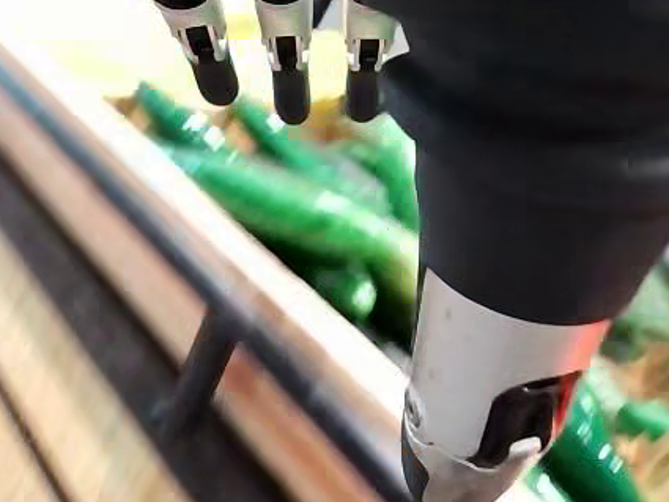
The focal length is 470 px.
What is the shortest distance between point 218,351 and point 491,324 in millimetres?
135

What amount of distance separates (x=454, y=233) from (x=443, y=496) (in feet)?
0.18

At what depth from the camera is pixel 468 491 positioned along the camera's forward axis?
8.9cm

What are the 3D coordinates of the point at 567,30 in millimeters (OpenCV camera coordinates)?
(23, -22, 46)

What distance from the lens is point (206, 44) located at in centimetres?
14.6

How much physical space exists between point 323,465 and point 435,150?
0.481 feet

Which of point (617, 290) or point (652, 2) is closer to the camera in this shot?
point (652, 2)

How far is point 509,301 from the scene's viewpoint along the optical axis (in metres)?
0.07

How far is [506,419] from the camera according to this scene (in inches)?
3.10

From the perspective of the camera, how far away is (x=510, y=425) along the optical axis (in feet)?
0.26

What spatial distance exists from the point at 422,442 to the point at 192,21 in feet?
0.40

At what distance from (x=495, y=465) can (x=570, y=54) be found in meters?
0.07

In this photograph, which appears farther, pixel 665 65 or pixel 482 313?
pixel 482 313

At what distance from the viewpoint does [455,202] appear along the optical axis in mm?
65

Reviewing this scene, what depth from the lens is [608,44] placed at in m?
0.05

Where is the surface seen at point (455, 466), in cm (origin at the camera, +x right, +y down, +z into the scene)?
(2.2, 3.8, 8.7)

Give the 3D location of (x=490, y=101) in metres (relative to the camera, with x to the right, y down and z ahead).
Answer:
(0.018, -0.018, 0.056)

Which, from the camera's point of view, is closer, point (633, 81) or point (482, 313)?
point (633, 81)

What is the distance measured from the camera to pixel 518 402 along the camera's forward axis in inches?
3.01

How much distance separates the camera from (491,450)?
0.08 metres
